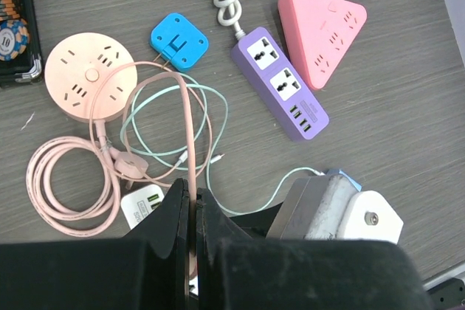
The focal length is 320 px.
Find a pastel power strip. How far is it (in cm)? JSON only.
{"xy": [263, 63], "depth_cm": 41.0}
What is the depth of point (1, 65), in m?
0.344
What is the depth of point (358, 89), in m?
0.480
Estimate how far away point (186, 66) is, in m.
0.395
